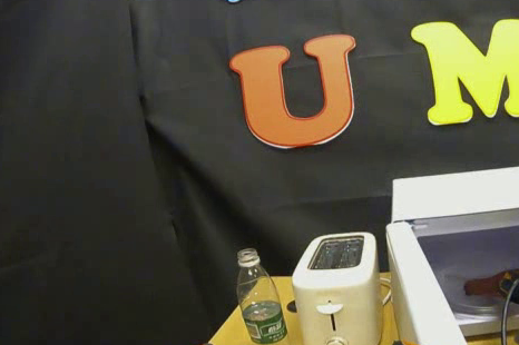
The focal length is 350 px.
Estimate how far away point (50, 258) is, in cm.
59.8
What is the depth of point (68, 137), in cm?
63.7
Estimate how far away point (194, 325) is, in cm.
88.2
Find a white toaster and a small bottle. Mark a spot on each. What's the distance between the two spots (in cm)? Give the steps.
White toaster: at (336, 273), depth: about 48.3 cm
Small bottle: at (262, 308), depth: about 46.0 cm
Offset across the image: about 11.6 cm
Depth offset = 48.3 - 46.0 = 2.3 cm
Total distance = sqrt(offset across the image^2 + depth offset^2) = sqrt(11.6^2 + 2.3^2) = 11.8 cm
